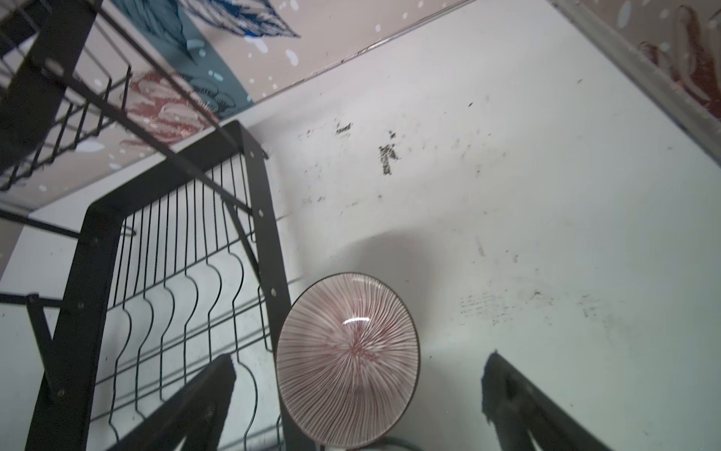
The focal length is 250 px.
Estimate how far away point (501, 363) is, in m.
0.083
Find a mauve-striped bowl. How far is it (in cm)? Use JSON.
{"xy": [349, 351], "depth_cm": 23.8}
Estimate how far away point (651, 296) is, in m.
0.213
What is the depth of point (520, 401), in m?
0.072
